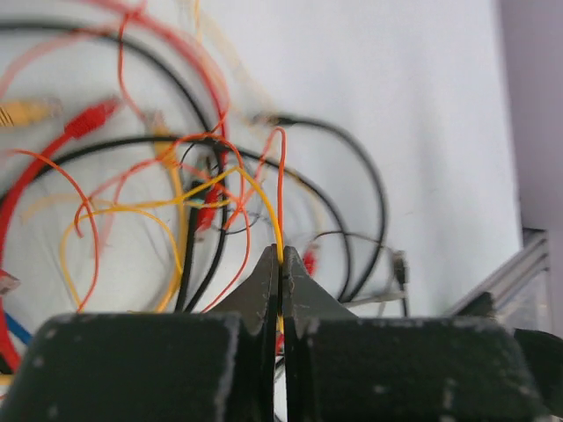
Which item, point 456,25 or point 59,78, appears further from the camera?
point 456,25

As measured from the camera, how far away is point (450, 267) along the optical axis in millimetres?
479

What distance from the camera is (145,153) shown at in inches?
9.96

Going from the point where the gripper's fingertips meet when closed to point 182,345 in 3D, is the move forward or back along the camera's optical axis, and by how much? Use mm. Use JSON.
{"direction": "back", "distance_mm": 117}

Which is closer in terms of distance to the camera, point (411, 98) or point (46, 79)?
point (46, 79)

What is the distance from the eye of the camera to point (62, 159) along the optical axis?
0.726 feet

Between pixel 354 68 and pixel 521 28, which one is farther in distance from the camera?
pixel 521 28

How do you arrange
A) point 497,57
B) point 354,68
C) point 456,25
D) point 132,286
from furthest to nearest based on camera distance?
point 497,57 → point 456,25 → point 354,68 → point 132,286

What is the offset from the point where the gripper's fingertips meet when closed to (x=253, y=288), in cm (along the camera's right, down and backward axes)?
(-0.7, 0.3, 5.3)

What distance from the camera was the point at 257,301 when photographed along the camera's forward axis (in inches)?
3.41

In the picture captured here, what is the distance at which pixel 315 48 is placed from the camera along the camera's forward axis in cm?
33.2

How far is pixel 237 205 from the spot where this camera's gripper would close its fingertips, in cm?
15.2

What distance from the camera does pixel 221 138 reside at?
27.4cm

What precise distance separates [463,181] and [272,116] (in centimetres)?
32.1

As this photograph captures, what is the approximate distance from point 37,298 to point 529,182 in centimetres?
73.1

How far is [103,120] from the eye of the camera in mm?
230

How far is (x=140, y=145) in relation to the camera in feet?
0.823

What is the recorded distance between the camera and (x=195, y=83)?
0.271 m

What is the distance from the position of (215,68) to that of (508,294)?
0.579 metres

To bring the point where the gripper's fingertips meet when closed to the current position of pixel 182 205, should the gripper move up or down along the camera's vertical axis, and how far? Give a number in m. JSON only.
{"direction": "up", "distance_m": 0.024}

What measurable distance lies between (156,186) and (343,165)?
0.191 m

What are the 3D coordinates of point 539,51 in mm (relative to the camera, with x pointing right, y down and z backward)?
(402, -256, -537)

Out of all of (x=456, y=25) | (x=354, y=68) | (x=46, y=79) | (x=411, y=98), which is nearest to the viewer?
(x=46, y=79)

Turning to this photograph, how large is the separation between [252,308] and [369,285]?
13.07 inches

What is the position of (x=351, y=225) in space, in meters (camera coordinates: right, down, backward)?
(0.072, 0.013, -0.371)

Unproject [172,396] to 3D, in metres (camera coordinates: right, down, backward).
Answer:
(-0.010, 0.016, -0.030)

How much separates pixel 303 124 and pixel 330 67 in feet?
0.233
